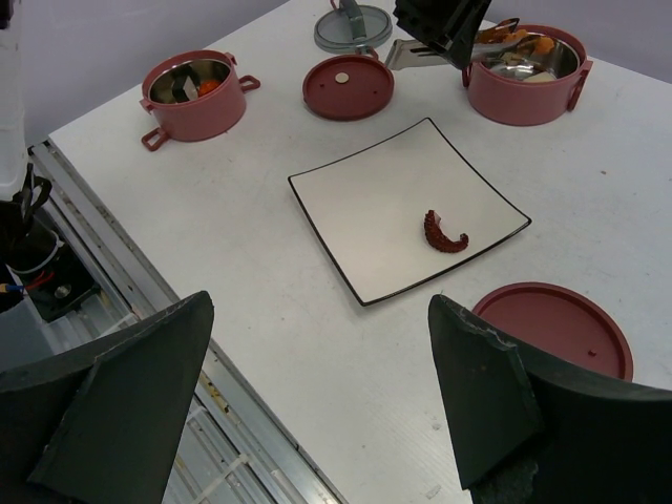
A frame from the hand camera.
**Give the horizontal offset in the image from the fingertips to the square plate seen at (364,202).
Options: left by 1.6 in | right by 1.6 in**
right by 1.6 in

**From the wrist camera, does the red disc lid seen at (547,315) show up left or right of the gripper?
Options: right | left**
right

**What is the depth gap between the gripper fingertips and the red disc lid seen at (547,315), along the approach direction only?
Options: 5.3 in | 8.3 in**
5.3 in

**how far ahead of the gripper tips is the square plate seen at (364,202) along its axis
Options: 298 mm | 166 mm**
298 mm

